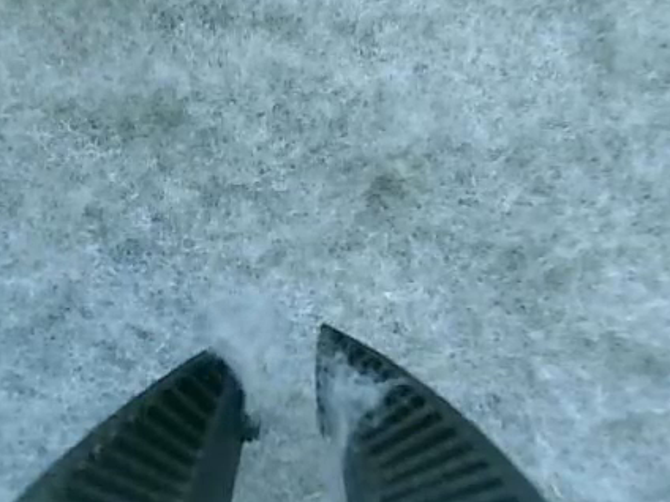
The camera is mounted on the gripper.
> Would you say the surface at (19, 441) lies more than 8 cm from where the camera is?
yes
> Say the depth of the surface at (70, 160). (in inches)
The depth is 5.3 in.
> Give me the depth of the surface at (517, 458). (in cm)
It's roughly 13.4 cm from the lens.
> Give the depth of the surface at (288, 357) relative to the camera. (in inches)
Around 5.3 in.
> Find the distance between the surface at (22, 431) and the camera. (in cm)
It's 13.1 cm away.
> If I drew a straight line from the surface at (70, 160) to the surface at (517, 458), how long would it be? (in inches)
That's roughly 4.0 in.
